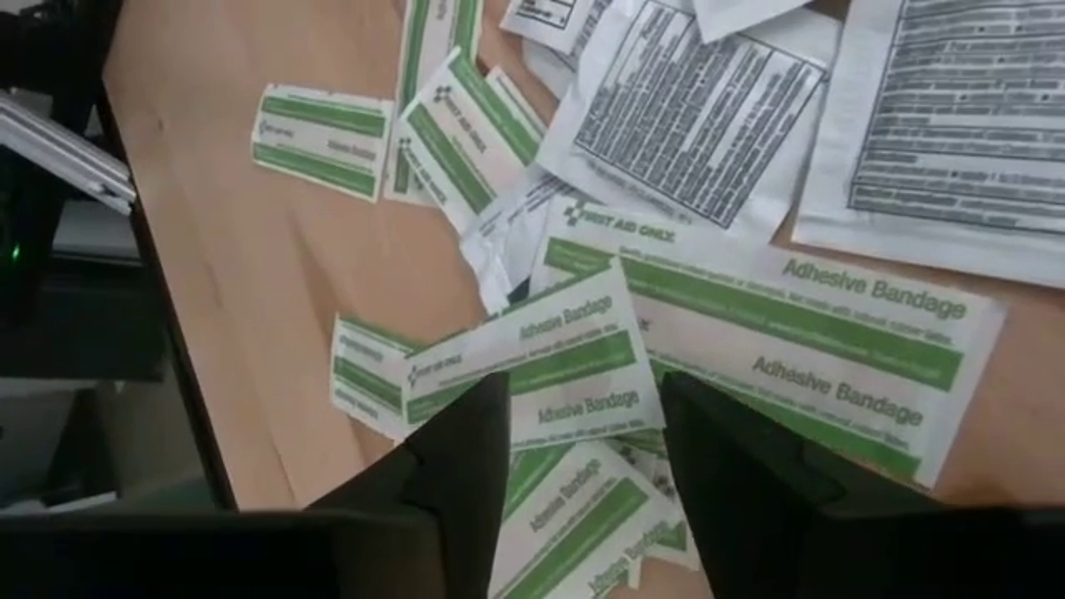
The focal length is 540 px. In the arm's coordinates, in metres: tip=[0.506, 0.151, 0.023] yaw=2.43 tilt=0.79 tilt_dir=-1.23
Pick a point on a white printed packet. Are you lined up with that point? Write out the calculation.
White printed packet: at (320, 132)
Where the gripper would land if it went straight down: (634, 381)
Offset right in the image ~ -0.134 m
Offset up in the image ~ 0.081 m
Image right, in the arm's axes = (cos(yaw), sin(yaw)) = (cos(2.43), sin(2.43)) = (-0.757, 0.653)
Image up, in the arm's axes = (-sin(yaw), cos(yaw)) = (-0.653, -0.757)
Move = offset right * image right + offset up * image up = -0.134 * (-0.757, 0.653) + 0.081 * (-0.653, -0.757) = (0.049, -0.149) m
New position = tip + move = (0.506, 0.151) + (0.049, -0.149) = (0.555, 0.002) m
Length of the move = sqrt(0.049**2 + (-0.149)**2) = 0.157 m
Lined up (within 0.02 m)? 0.157 >= 0.02, so no
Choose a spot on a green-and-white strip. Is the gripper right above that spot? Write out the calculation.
Green-and-white strip: at (559, 340)
Where the gripper would land if it went straight down: (634, 381)
Offset right in the image ~ -0.020 m
Offset up in the image ~ 0.008 m
Image right, in the arm's axes = (cos(yaw), sin(yaw)) = (cos(2.43), sin(2.43)) = (-0.757, 0.653)
Image up, in the arm's axes = (-sin(yaw), cos(yaw)) = (-0.653, -0.757)
Move = offset right * image right + offset up * image up = -0.020 * (-0.757, 0.653) + 0.008 * (-0.653, -0.757) = (0.010, -0.019) m
New position = tip + move = (0.506, 0.151) + (0.010, -0.019) = (0.516, 0.132) m
Length of the move = sqrt(0.010**2 + (-0.019)**2) = 0.021 m
Lined up (within 0.02 m)? 0.021 >= 0.02, so no
